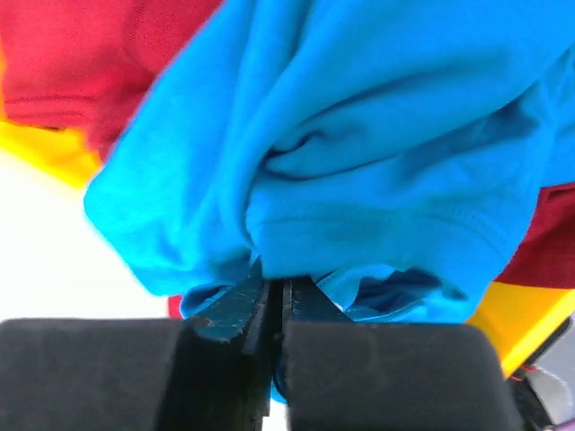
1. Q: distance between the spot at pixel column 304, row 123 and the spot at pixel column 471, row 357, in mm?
81 millimeters
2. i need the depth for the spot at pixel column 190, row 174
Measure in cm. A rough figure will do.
12 centimeters
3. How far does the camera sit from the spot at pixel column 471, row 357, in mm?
32 millimeters
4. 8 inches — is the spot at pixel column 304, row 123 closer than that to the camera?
yep
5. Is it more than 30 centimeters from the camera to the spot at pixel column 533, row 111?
nope
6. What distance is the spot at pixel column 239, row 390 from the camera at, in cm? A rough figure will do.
6 centimeters
